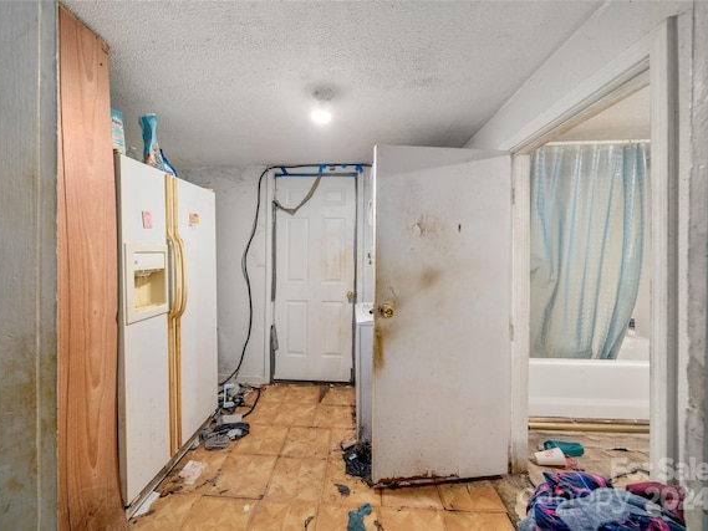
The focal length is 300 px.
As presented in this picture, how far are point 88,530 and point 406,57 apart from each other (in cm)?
251

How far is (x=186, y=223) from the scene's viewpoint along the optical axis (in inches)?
77.1

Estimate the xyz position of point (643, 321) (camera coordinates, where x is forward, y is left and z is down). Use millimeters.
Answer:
(2943, -2695, 525)

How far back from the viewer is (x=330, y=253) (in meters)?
3.16

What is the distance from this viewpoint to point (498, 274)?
1.84 m

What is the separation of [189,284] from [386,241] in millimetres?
1370

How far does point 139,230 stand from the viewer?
5.03ft

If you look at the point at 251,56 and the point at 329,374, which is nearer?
the point at 251,56

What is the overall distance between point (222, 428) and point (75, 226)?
1.81 meters

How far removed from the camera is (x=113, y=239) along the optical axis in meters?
1.36

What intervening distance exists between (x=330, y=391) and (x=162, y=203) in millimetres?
2264

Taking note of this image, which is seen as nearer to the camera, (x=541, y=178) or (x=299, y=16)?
(x=299, y=16)

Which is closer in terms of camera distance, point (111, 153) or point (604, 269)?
point (111, 153)

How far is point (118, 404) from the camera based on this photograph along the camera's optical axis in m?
1.41

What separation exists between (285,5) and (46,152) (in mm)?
1055

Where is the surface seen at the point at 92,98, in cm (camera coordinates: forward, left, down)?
(125, 113, -72)

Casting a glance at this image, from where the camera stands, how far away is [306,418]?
2.49m

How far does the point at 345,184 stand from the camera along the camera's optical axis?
313 cm

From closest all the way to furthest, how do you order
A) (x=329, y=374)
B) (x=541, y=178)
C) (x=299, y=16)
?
(x=299, y=16) → (x=541, y=178) → (x=329, y=374)

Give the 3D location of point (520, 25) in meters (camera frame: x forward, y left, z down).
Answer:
(1.23, -0.66, -0.96)

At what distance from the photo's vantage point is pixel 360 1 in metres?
1.09

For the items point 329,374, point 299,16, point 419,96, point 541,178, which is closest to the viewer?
point 299,16

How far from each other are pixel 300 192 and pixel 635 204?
9.42 feet
